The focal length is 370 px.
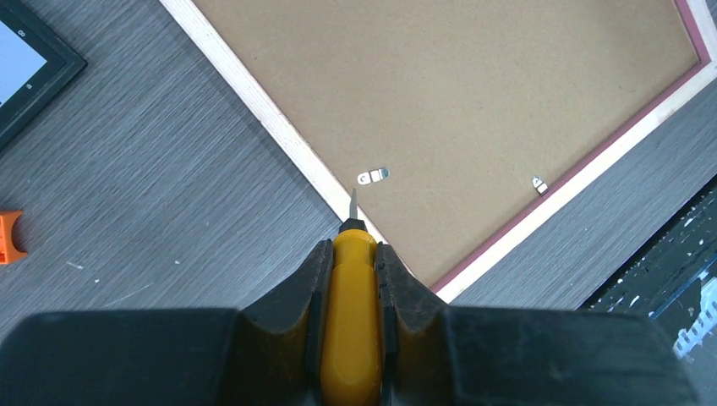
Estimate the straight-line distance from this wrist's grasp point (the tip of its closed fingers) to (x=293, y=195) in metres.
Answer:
0.138

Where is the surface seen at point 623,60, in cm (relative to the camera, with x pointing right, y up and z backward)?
(21.8, 11.9, -29.7)

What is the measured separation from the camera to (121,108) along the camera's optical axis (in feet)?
0.800

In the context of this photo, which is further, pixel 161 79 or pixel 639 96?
pixel 639 96

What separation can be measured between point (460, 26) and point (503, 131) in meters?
0.086

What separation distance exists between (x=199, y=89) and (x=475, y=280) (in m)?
0.265

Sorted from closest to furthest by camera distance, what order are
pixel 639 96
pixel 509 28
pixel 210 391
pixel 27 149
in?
pixel 210 391 < pixel 27 149 < pixel 509 28 < pixel 639 96

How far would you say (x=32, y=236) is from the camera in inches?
9.74

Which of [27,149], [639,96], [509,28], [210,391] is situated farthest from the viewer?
[639,96]

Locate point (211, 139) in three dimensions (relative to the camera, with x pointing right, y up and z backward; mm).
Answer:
(-104, 47, -258)

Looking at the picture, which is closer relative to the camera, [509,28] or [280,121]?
[280,121]

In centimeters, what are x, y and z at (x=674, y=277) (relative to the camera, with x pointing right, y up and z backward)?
(31.6, -7.2, -36.2)

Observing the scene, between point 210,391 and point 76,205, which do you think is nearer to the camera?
point 210,391

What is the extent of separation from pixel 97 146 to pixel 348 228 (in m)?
0.210

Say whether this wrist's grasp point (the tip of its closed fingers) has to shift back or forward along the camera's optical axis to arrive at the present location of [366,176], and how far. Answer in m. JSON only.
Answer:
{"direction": "forward", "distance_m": 0.127}

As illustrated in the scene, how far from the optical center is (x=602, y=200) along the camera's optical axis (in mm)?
329

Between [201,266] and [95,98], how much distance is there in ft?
0.438

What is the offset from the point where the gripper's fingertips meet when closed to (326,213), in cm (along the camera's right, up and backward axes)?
(-2.2, 1.1, -13.4)

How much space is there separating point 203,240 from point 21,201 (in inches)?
4.64

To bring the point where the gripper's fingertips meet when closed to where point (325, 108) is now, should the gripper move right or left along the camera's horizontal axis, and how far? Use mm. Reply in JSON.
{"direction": "left", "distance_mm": 21}

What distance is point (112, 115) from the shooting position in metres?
0.244

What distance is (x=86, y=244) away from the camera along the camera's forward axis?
0.255 meters

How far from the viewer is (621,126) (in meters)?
0.307

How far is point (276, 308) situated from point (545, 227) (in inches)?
11.96

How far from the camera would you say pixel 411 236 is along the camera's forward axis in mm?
291

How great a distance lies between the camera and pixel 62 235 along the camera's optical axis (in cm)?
25.1

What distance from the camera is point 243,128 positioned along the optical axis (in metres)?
0.261
